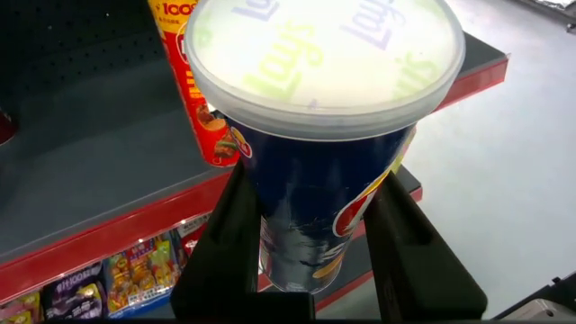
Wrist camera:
Of the point at (134, 203) and the point at (160, 261), the more remote from the camera is the point at (160, 261).
The distance between the lens and the point at (519, 130) is 168.7 cm.
The point at (52, 61) has a depth from the camera of 44.3 cm.
Between the point at (81, 85) and the point at (461, 121), the greater distance from the camera belongs to the point at (461, 121).
